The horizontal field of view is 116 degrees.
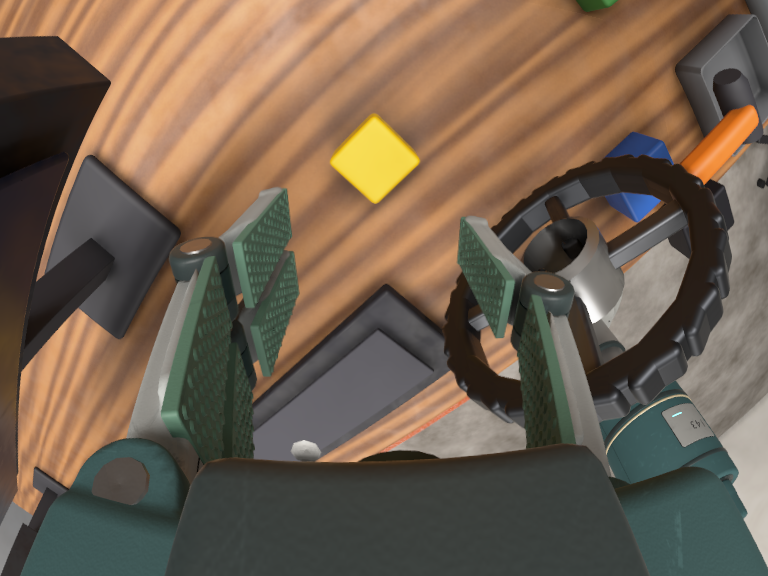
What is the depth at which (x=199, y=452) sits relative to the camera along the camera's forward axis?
0.062 m

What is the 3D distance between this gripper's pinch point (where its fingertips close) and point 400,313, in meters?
0.265

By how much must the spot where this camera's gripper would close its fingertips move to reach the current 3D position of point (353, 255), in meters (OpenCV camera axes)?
(-0.031, -0.023, 0.245)

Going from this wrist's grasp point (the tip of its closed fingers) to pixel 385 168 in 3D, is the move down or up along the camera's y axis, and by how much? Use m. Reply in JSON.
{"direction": "up", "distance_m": 0.092}

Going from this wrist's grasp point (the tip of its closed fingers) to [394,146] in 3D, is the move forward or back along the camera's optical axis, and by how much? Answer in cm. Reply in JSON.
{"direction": "forward", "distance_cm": 13.8}

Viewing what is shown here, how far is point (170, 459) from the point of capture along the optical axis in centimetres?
4.7

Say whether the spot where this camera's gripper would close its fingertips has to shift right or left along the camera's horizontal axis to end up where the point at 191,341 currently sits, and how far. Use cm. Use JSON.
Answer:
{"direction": "left", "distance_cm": 3.8}

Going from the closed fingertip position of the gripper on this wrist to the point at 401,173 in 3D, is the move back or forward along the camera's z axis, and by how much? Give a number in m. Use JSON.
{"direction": "forward", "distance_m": 0.151}

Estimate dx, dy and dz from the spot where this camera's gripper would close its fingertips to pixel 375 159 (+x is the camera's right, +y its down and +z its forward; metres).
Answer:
(-0.004, -0.099, 0.144)

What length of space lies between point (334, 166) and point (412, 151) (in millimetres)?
70

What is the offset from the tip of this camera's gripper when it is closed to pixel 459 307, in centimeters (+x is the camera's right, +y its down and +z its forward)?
(7.0, 3.1, 15.5)

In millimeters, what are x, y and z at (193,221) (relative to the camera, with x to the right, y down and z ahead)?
(-216, -75, 389)

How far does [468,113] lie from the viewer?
34.5cm

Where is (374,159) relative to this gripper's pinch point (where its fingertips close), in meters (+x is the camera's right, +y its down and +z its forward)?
(-0.005, -0.099, 0.144)

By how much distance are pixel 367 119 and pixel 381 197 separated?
0.073 m

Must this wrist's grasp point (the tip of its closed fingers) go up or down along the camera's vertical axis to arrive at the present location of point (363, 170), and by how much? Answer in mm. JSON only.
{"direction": "up", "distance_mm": 90}

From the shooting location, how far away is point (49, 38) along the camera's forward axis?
0.329 ft

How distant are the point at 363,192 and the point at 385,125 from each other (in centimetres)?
6.4

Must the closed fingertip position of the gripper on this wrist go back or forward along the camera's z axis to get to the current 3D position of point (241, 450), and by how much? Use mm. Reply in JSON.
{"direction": "back", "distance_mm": 79}

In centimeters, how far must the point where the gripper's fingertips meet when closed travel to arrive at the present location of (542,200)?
23.6
